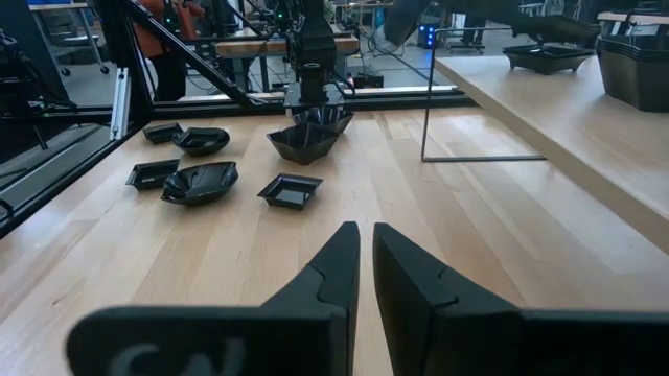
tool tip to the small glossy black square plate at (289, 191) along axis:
12 in
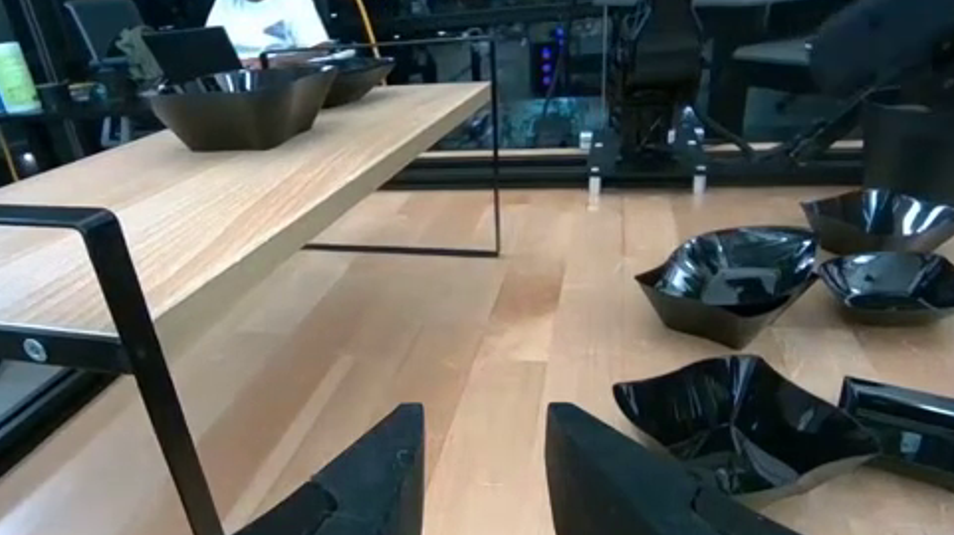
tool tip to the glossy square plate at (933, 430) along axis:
7 in
